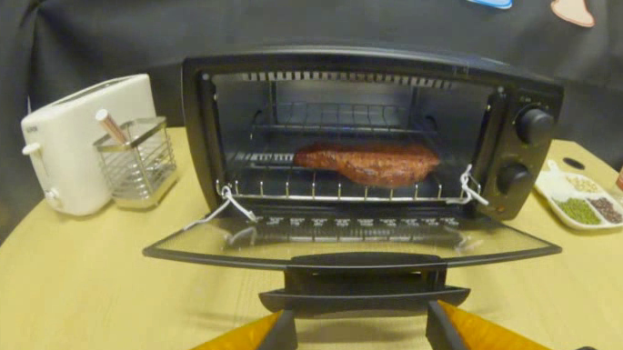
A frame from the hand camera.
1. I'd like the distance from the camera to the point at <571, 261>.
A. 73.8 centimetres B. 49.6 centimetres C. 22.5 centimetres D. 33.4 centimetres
C
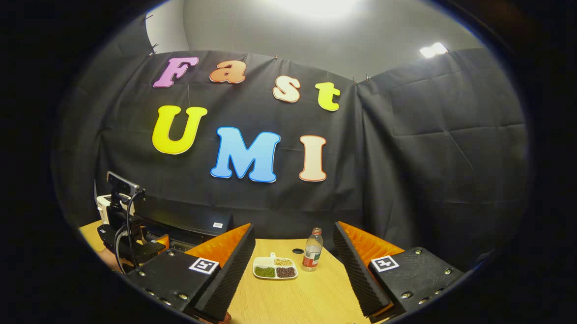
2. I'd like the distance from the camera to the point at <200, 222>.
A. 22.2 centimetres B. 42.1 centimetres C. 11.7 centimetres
B
